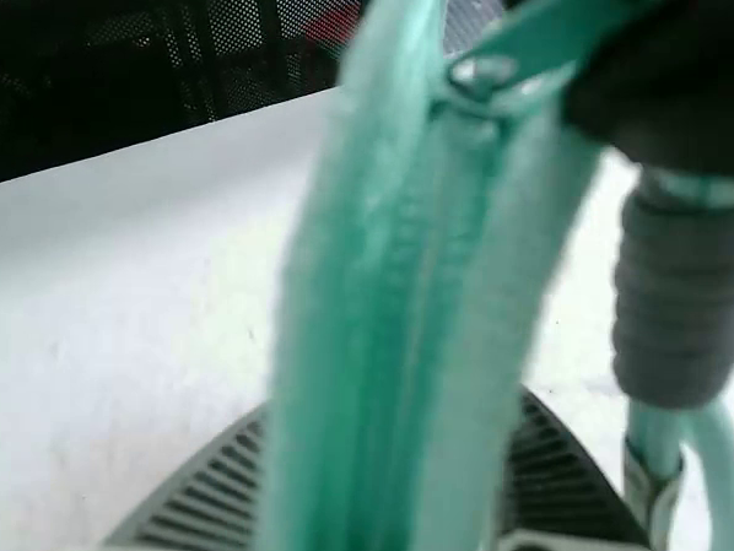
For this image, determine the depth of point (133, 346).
~33.6 cm.
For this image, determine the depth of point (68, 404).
~31.3 cm.
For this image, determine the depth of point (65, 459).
~29.2 cm.
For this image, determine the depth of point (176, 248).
~39.1 cm.
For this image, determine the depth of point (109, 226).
~41.2 cm.
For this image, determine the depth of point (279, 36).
~69.9 cm.
